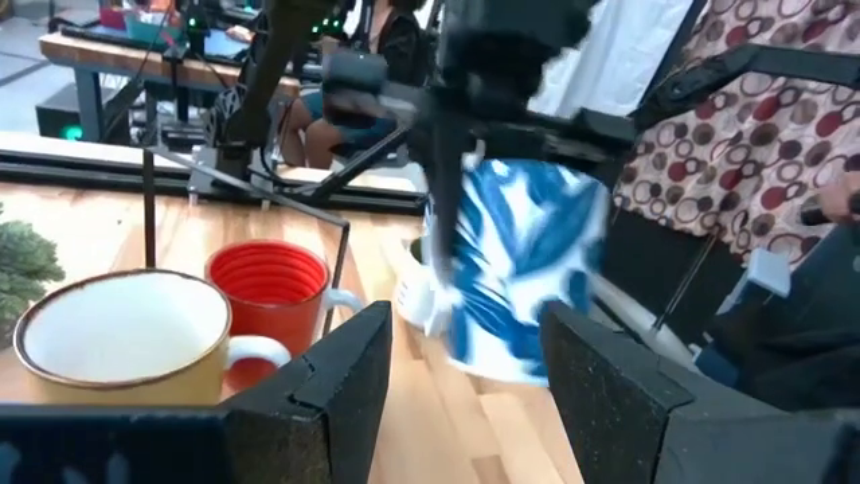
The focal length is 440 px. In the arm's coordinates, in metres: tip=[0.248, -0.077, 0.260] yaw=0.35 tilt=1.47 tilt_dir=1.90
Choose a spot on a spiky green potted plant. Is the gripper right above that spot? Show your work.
Spiky green potted plant: pixel (31, 268)
Where the gripper would land: below the image
Error right in the image ~ -0.305 m
Error up in the image ~ 0.214 m
Image right, in the arm's axes = (cos(yaw), sin(yaw)) = (cos(0.35), sin(0.35)) = (0.939, 0.343)
Image up, in the arm's axes = (-sin(yaw), cos(yaw)) = (-0.343, 0.939)
Move = error right * image right + error up * image up = -0.305 * (0.939, 0.343) + 0.214 * (-0.343, 0.939) = (-0.360, 0.096) m
New position = tip + move = (0.248, -0.077) + (-0.360, 0.096) = (-0.112, 0.019) m
Length of the move = sqrt((-0.360)**2 + 0.096**2) = 0.373 m
Lined up (within 0.02 m)? 0.373 >= 0.02, so no
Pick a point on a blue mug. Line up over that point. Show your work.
Blue mug: pixel (535, 206)
Where the gripper would land: below the image
Error right in the image ~ 0.041 m
Error up in the image ~ 0.112 m
Image right, in the arm's axes = (cos(yaw), sin(yaw)) = (cos(0.35), sin(0.35)) = (0.939, 0.343)
Image up, in the arm's axes = (-sin(yaw), cos(yaw)) = (-0.343, 0.939)
Move = error right * image right + error up * image up = 0.041 * (0.939, 0.343) + 0.112 * (-0.343, 0.939) = (0.000, 0.119) m
New position = tip + move = (0.248, -0.077) + (0.000, 0.119) = (0.248, 0.042) m
Length of the move = sqrt(0.000**2 + 0.119**2) = 0.119 m
Lined up already (within 0.02 m)? 0.119 >= 0.02, so no
